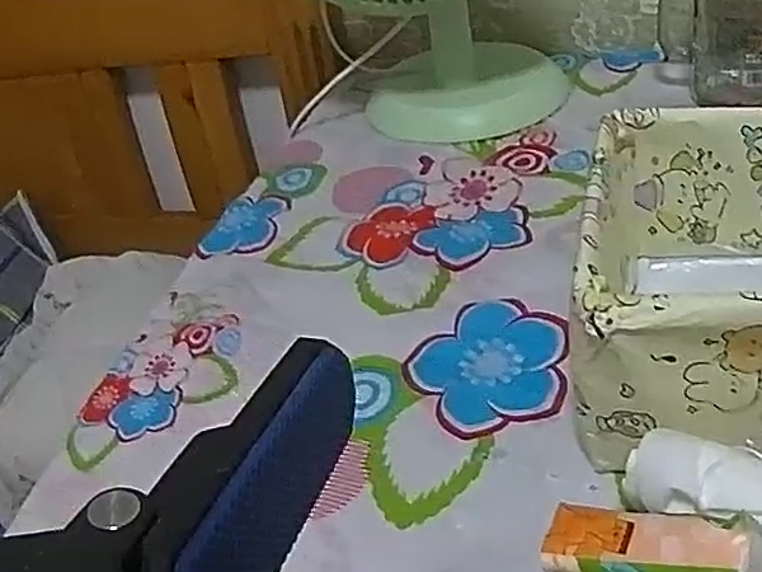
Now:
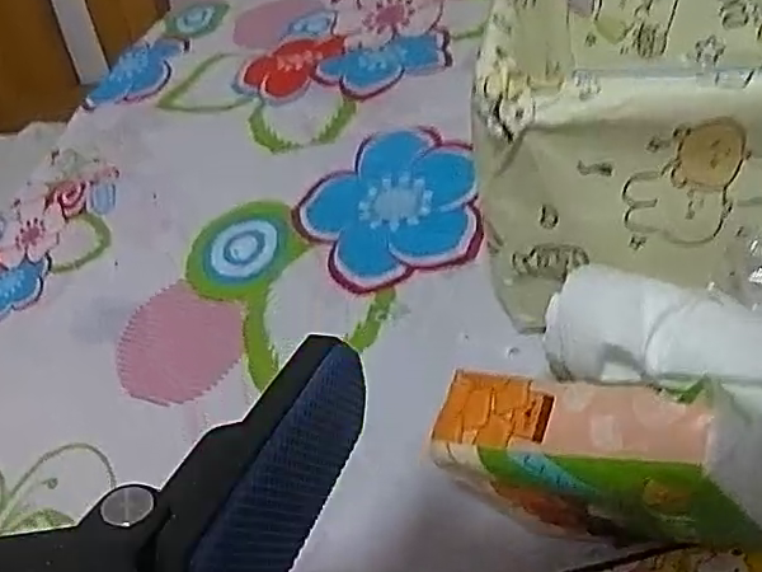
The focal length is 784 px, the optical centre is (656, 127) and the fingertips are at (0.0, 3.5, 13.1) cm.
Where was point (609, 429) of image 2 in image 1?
[675, 546]
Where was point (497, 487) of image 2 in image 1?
out of view
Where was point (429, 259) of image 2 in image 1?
[522, 412]
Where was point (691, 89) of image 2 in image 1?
[737, 304]
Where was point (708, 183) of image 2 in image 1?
[747, 368]
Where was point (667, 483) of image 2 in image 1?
out of view
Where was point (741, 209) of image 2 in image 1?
out of view
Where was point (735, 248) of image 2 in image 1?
out of view
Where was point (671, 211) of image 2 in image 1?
[718, 388]
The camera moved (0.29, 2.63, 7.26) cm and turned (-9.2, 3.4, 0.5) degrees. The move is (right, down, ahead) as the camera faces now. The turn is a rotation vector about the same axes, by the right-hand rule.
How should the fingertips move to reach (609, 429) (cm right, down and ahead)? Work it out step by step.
Match in image 1: (675, 546)
Lens distortion: too large to triangulate
Estimated depth ≈ 15.1 cm
Right of the camera ≈ -1.0 cm
Down from the camera ≈ 6.1 cm
From the fingertips = (right, down, depth) - fingertips = (-1.0, 6.1, 15.1) - (0.0, 3.5, 13.1) = (-1.0, 2.6, 2.0) cm
Between the fingers? no
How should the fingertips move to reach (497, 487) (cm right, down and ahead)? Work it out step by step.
Match in image 1: out of view, so can't triangulate
Estimated depth ≈ 17.2 cm
Right of the camera ≈ -3.8 cm
Down from the camera ≈ 8.7 cm
From the fingertips = (right, down, depth) - fingertips = (-3.8, 8.7, 17.2) - (0.0, 3.5, 13.1) = (-3.8, 5.2, 4.1) cm
Between the fingers? no
